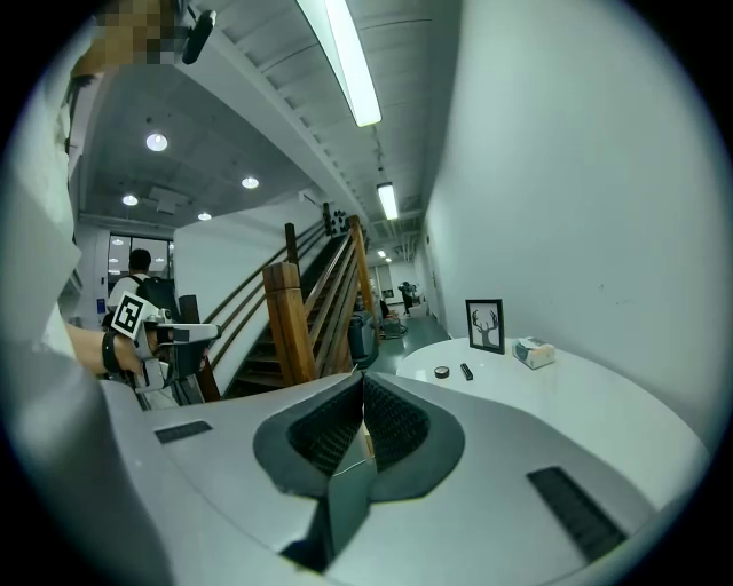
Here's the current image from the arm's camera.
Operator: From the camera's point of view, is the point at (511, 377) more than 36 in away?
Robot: no
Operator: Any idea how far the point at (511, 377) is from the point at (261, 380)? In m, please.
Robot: Around 2.058 m.
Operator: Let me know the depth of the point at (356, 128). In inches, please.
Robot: Somewhere near 52.4 in.
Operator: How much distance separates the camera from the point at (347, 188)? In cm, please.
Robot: The point at (347, 188) sits about 227.2 cm away.
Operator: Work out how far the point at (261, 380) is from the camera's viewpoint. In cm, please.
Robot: I'd estimate 154.9 cm.
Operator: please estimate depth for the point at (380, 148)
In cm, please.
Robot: The camera is 164.1 cm from the point at (380, 148).
